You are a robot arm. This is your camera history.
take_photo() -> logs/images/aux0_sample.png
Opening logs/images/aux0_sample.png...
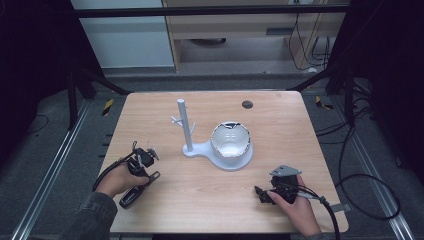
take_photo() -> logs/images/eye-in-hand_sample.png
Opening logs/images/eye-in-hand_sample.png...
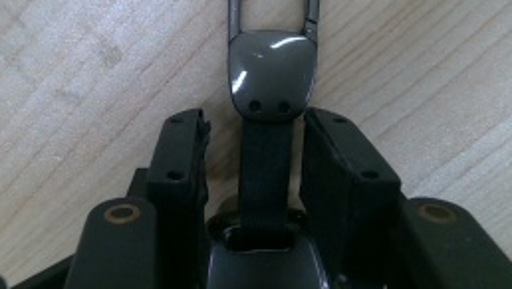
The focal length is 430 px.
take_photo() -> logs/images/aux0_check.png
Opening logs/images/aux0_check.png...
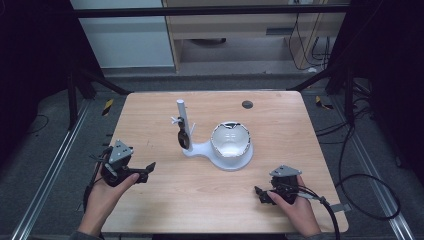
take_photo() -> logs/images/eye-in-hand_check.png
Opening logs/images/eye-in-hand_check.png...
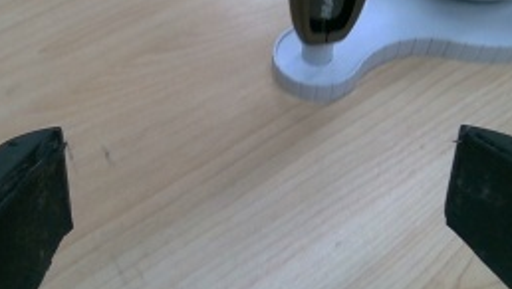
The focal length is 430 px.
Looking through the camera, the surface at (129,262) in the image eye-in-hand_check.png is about 22.8 cm away.
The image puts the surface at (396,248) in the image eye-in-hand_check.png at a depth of 23.1 cm.
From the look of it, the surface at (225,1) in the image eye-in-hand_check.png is 33.8 cm from the camera.
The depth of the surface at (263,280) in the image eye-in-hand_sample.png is 8.8 cm.
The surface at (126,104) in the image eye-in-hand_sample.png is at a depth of 10.9 cm.
